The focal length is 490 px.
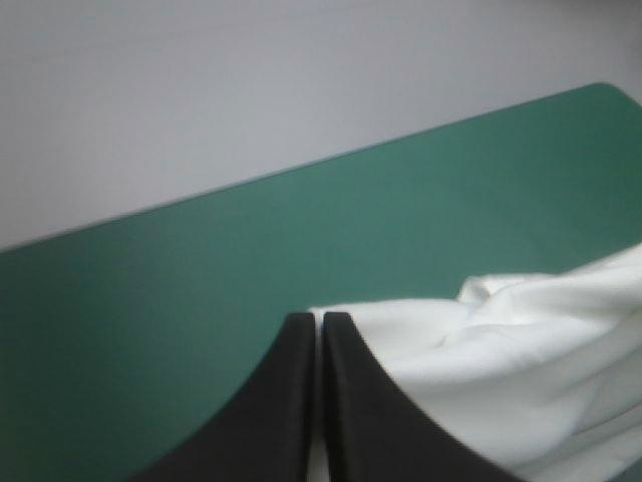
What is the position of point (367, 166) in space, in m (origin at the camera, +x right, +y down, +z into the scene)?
(0.065, -0.065, 0.640)

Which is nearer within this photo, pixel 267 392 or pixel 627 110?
pixel 267 392

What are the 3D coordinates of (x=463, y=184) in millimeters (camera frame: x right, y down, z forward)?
(188, -41, 636)

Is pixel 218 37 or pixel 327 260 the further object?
pixel 218 37

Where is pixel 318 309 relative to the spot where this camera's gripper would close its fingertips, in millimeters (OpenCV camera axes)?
(0, 60, 364)

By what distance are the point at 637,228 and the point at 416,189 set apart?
27.5cm

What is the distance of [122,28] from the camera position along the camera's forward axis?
0.76m

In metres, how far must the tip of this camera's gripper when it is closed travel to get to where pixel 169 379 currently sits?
0.37

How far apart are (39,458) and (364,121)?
1.738 ft

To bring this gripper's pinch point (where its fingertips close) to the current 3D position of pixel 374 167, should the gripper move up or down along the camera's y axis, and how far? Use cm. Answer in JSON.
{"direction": "up", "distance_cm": 9.5}

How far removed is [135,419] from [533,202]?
1.671 feet

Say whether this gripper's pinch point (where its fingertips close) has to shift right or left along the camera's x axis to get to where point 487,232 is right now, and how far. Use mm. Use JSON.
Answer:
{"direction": "right", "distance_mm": 199}

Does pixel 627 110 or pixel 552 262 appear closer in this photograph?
pixel 552 262

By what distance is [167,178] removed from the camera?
0.59m

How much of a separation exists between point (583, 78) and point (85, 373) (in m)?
0.85

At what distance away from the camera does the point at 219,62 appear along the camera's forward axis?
737mm

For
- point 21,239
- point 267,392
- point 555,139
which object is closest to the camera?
point 267,392

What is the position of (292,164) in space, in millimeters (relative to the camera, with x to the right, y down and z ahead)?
(-31, -66, 627)

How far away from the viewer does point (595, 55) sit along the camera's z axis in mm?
897

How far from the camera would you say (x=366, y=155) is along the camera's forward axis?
65.4 cm

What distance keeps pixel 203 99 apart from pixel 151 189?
0.562 ft

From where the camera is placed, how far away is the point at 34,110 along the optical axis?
2.060ft

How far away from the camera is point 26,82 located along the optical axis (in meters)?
0.66

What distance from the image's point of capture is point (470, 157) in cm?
67.1

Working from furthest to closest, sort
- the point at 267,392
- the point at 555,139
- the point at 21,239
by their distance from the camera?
the point at 555,139 → the point at 21,239 → the point at 267,392

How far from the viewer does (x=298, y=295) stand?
513 millimetres

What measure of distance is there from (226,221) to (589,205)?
0.46 metres
